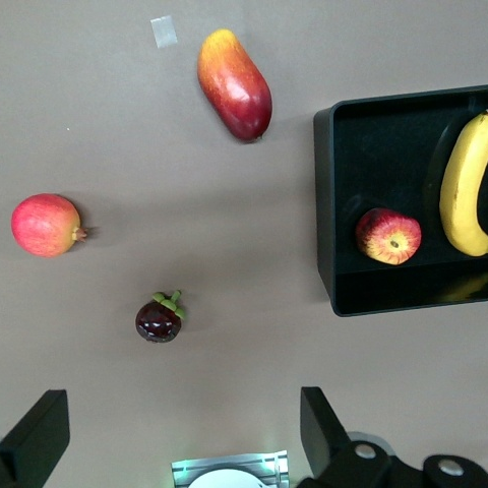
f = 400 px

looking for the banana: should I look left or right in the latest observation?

right

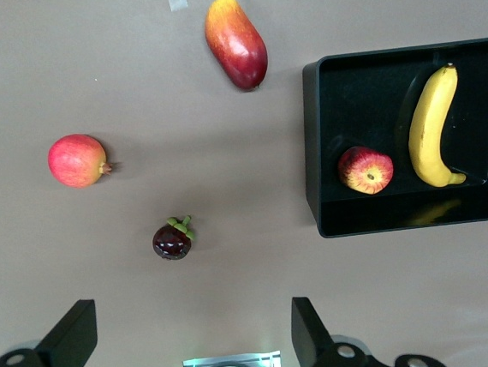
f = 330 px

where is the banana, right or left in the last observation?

right

